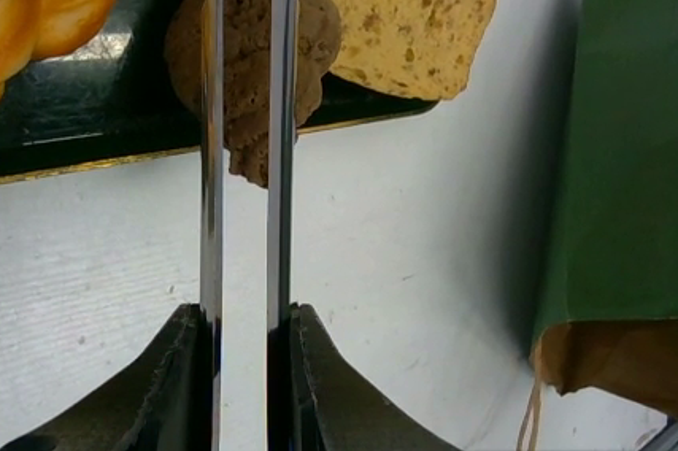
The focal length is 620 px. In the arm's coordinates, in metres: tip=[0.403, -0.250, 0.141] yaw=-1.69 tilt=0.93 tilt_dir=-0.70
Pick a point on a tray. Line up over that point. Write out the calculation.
Tray: at (99, 105)
Where the gripper would land: (79, 236)
Gap right in the image: about 0.009 m
Gap up in the image: about 0.052 m
Image right, in the arm's axes = (cos(yaw), sin(yaw)) = (cos(-1.69), sin(-1.69)) = (-0.119, -0.993)
Image up, in the arm's axes = (-sin(yaw), cos(yaw)) = (0.993, -0.119)
Move = gap right * image right + gap up * image up = 0.009 * (-0.119, -0.993) + 0.052 * (0.993, -0.119) = (0.051, -0.015) m
New position = tip + move = (0.403, -0.250) + (0.051, -0.015) = (0.454, -0.265) m
Distance to move = sqrt(0.051^2 + (-0.015)^2) = 0.053 m
Lined up before moving (within 0.02 m)? 0.053 >= 0.02, so no
